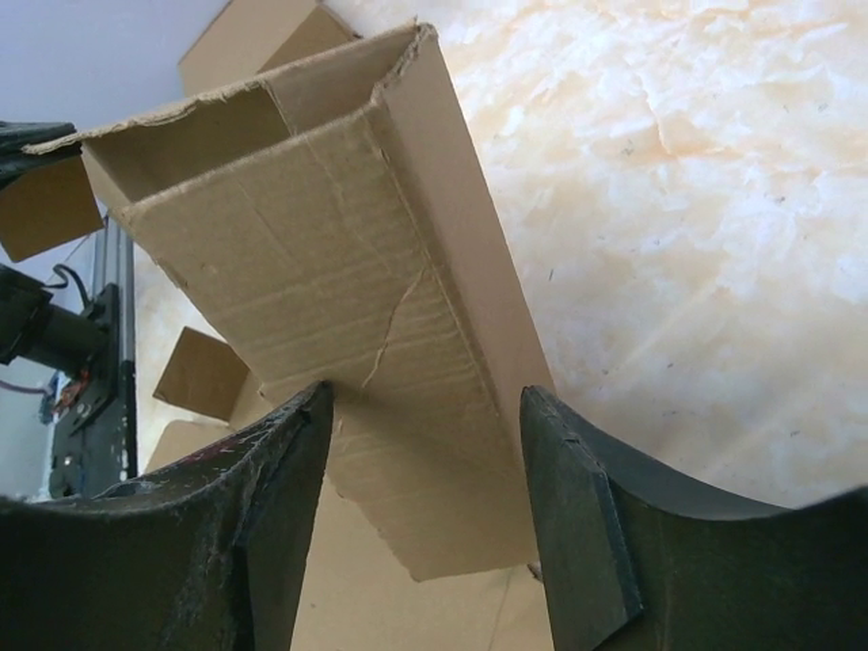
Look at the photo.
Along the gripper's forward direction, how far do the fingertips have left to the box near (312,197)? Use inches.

0.6

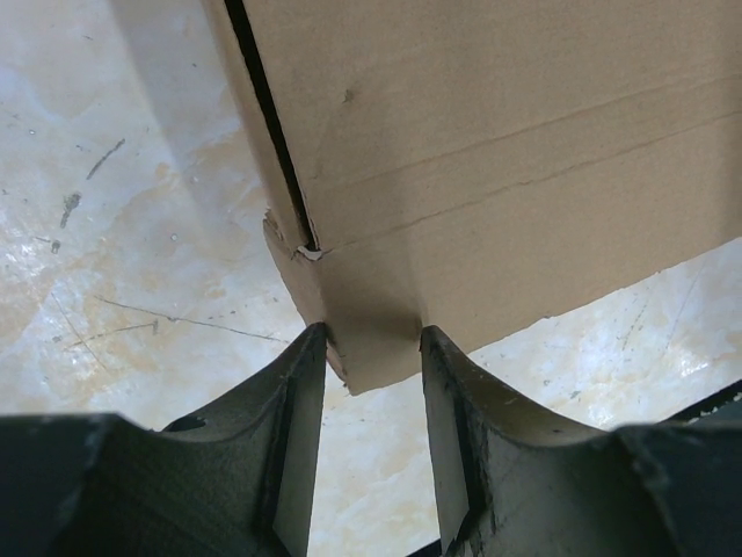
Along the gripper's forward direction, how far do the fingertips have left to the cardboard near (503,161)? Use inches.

1.2

